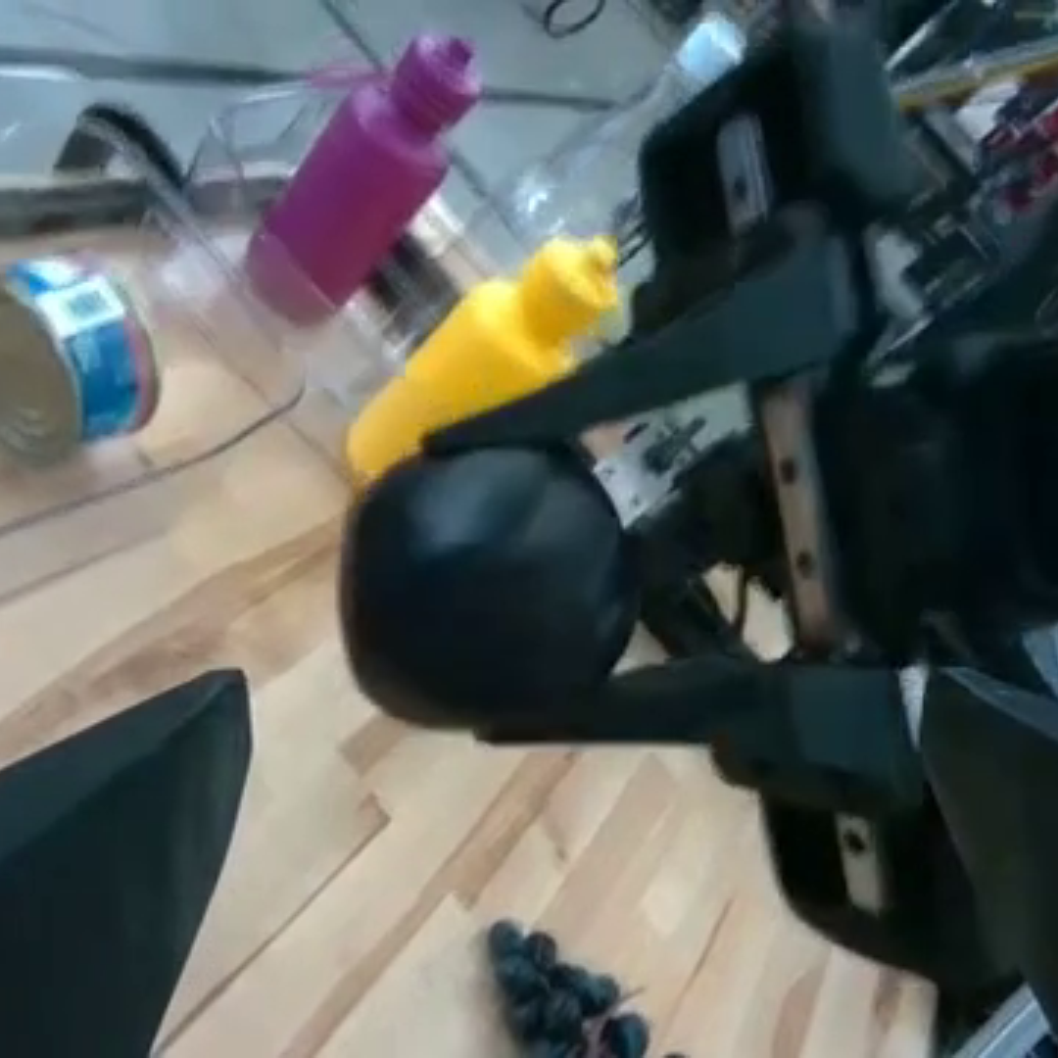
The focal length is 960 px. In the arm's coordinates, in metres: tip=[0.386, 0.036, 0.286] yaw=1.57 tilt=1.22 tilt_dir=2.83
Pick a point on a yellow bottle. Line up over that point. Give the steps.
Yellow bottle: at (495, 351)
Spot straight below the gripper: below the picture
Gap right in the picture: about 0.113 m
Gap up in the picture: about 0.349 m
Picture right, in the arm's axes = (cos(yaw), sin(yaw)) = (cos(1.57), sin(1.57)) = (0.001, 1.000)
Picture up, in the arm's axes = (-sin(yaw), cos(yaw)) = (-1.000, 0.001)
Move = gap right * picture right + gap up * picture up = 0.113 * (0.001, 1.000) + 0.349 * (-1.000, 0.001) = (-0.349, 0.113) m
Target = tip + move = (0.386, 0.036) + (-0.349, 0.113) = (0.037, 0.149) m
Distance to move = sqrt((-0.349)^2 + 0.113^2) = 0.367 m
Lined up already (within 0.02 m)? 0.367 >= 0.02, so no
